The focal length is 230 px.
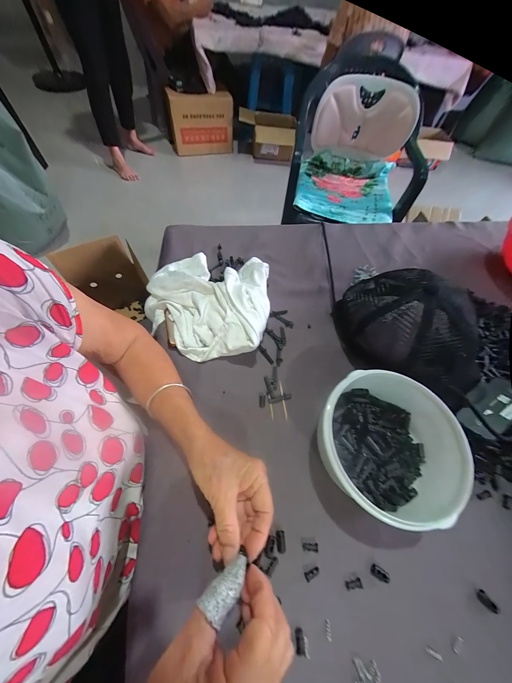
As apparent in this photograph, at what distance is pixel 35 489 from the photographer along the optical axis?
6.53 inches

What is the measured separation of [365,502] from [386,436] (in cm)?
9.3

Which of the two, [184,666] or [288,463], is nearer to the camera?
[184,666]

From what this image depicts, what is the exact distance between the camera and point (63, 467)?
187mm

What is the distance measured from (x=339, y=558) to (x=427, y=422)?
201 millimetres

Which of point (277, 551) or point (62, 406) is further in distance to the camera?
point (277, 551)

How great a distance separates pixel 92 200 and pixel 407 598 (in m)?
2.130

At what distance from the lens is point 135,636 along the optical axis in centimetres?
23.1

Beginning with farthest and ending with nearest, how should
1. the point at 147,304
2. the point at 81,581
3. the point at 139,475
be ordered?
the point at 147,304 > the point at 139,475 > the point at 81,581

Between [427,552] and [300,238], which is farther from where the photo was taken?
[300,238]

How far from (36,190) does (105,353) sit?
1.114 meters

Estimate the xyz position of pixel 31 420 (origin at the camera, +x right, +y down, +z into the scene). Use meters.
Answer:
(-0.167, 0.059, 0.173)

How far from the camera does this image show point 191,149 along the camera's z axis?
1518 millimetres

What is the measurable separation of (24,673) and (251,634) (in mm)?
155

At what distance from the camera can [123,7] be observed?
124.5 centimetres

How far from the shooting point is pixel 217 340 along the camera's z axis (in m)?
0.363

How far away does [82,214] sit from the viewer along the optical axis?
5.051 ft

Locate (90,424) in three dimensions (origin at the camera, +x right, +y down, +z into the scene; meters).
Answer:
(-0.160, 0.080, 0.225)

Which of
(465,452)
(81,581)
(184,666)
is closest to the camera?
(184,666)

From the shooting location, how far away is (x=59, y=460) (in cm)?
18.5

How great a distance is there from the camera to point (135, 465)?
0.278m

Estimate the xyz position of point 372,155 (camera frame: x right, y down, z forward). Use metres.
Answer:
(0.436, -0.699, 0.873)

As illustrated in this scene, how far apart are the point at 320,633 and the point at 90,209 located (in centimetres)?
206.8
